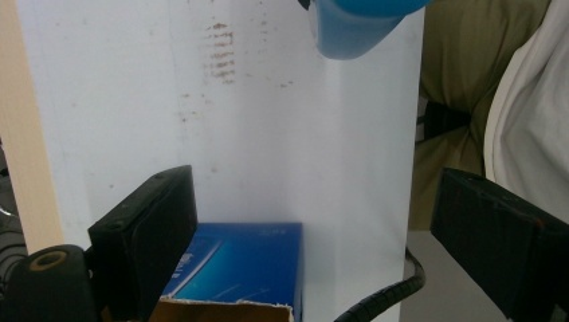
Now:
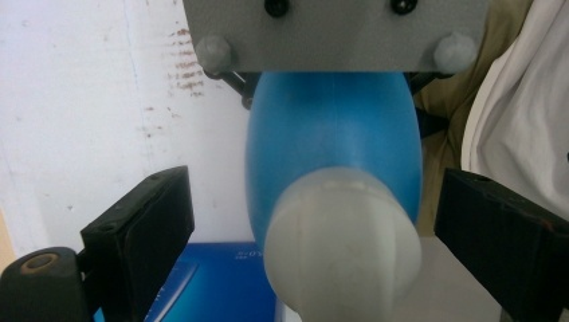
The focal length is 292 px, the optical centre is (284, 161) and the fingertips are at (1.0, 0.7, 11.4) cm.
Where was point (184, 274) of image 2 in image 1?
[210, 246]
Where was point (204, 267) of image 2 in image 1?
[229, 242]
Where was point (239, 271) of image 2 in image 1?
[261, 245]
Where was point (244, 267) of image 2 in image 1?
[266, 243]
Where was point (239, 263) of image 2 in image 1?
[262, 240]
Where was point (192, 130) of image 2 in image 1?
[223, 115]
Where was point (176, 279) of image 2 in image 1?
[203, 250]
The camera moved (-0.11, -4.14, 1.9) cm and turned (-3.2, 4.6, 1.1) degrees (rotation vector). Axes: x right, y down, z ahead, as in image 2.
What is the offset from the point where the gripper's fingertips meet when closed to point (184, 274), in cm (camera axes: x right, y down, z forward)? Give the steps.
In image 1: (210, 246)
Lens distortion: small
Without the rotation = (210, 246) rotated by (3.2, -4.6, -1.1) degrees = (187, 232)
Parallax in y = 232 - 274 = -42 px
Pixels from centre = 232 - 161 = 71 px
Depth = (focal length * move down - pixels from centre * move ahead) / parallax = (292 * (-4.14) - 71 * 1.9) / (-42) = (-1208.88 - 134.9) / (-42) = -1343.78 / (-42) = 32.0 cm
Right of the camera = (x - centre x) * depth / focal length = (184 - 284) * 32.0 / 292 = -11.0 cm
Down from the camera = (y - centre y) * depth / focal length = (274 - 161) * 32.0 / 292 = 12.4 cm
From the fingertips = (right, down, depth) - fingertips = (-11.0, 12.4, 32.0) - (1.0, 0.7, 11.4) = (-12.0, 11.7, 20.6) cm
Between the fingers? no
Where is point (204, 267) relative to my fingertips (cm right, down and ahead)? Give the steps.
In image 1: (229, 242)
Lens distortion: small
Without the rotation = (229, 242) rotated by (3.2, -4.6, -1.1) degrees = (207, 227)
Parallax in y = 227 - 267 = -40 px
Pixels from centre = 227 - 161 = 66 px
Depth = (focal length * move down - pixels from centre * move ahead) / parallax = (292 * (-4.14) - 66 * 1.9) / (-40) = (-1208.88 - 125.4) / (-40) = -1334.28 / (-40) = 33.4 cm
Right of the camera = (x - centre x) * depth / focal length = (204 - 284) * 33.4 / 292 = -9.2 cm
Down from the camera = (y - centre y) * depth / focal length = (267 - 161) * 33.4 / 292 = 12.1 cm
From the fingertips = (right, down, depth) - fingertips = (-9.2, 12.1, 33.4) - (1.0, 0.7, 11.4) = (-10.2, 11.4, 22.0) cm
Between the fingers? no
